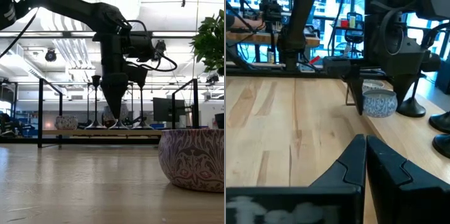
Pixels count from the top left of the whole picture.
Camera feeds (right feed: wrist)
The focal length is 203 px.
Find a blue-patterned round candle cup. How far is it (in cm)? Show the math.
Pixel: (378, 102)
Edges: (363, 103), (397, 103)
Apparent size = 397 − 363 = 34 px
True size ≈ 5.5 cm
Distance = focal length × true size / apparent size = 203 × 5.5 / 34 = 32.8 cm
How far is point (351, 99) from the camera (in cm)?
58.5
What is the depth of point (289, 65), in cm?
70.5
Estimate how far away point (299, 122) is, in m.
0.443
